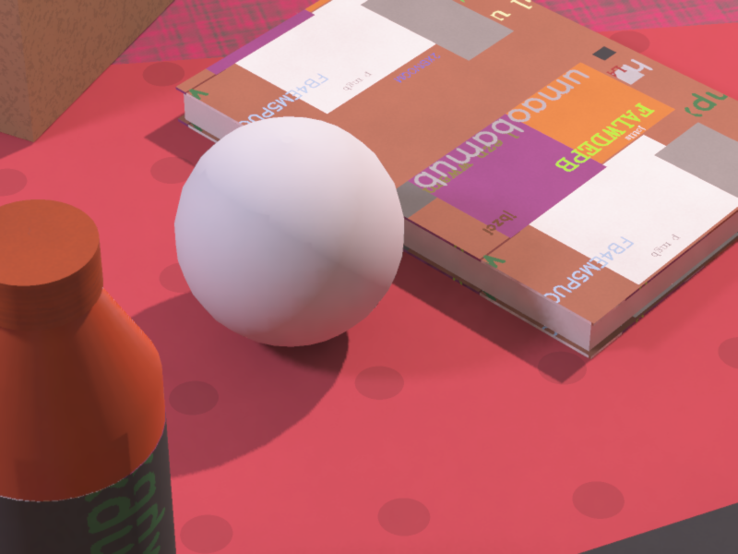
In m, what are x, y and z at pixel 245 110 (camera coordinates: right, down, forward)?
(-0.040, -0.054, 0.750)

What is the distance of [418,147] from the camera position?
0.735 m

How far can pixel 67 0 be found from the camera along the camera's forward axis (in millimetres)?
752

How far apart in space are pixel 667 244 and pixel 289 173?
127mm

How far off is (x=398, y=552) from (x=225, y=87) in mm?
202

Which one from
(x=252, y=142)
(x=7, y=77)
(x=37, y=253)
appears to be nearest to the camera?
(x=37, y=253)

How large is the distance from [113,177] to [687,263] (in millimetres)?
186

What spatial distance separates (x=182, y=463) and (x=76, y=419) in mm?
133

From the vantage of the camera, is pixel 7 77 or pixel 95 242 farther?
pixel 7 77

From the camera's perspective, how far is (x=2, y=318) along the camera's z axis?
506 mm

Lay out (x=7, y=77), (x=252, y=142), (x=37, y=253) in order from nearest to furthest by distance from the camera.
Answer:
1. (x=37, y=253)
2. (x=252, y=142)
3. (x=7, y=77)

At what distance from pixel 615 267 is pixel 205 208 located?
0.128 meters

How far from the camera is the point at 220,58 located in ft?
2.614

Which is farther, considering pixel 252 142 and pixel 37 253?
pixel 252 142

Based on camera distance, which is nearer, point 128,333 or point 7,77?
point 128,333

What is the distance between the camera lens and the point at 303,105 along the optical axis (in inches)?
29.61

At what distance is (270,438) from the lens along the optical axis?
65.5 cm

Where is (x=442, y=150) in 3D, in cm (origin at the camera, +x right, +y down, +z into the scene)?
(2.3, -4.0, 73.4)

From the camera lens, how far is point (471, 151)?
73.4 cm

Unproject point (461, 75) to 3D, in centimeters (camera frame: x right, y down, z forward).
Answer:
(3.1, -6.7, 76.5)

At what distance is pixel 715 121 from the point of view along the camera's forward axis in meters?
0.746

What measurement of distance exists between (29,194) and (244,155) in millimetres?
116

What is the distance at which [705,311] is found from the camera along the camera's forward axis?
0.696m
